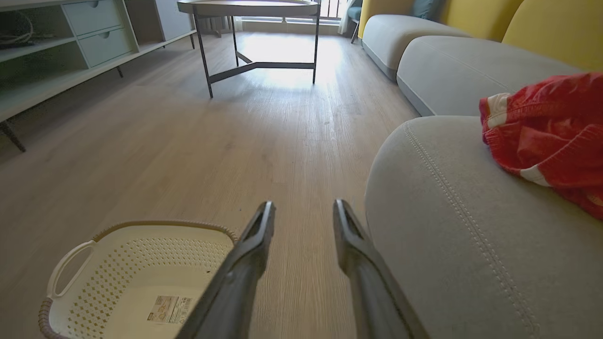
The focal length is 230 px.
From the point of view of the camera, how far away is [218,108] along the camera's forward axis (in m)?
1.265

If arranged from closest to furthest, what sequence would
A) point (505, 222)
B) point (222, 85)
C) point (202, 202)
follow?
1. point (505, 222)
2. point (202, 202)
3. point (222, 85)

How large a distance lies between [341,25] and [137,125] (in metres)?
2.950

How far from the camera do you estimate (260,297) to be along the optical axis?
1.666 feet

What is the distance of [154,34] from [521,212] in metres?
2.278

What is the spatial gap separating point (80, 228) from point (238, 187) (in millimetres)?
455

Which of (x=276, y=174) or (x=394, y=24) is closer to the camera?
(x=276, y=174)

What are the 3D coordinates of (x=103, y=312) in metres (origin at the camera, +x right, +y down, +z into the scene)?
(-0.394, 0.288, 0.447)

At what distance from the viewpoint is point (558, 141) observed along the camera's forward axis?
0.238 metres

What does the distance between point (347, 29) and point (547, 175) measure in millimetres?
3374

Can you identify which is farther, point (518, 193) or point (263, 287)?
point (263, 287)

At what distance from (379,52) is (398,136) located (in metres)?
1.594

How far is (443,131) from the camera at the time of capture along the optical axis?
39.0cm

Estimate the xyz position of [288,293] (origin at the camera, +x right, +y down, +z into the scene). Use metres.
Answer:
(-0.029, 0.277, 0.516)

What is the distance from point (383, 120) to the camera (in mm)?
1181

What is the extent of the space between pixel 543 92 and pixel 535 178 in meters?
0.098

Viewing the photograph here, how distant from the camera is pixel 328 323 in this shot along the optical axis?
18.47 inches

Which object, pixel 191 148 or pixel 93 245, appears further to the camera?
pixel 191 148

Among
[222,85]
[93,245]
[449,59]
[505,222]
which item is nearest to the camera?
[505,222]

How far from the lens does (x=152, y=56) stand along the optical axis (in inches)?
81.47

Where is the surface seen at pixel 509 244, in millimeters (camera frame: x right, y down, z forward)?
(199, 73, 218)

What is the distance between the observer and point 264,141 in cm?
101.2

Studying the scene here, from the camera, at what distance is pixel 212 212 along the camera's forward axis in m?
0.699
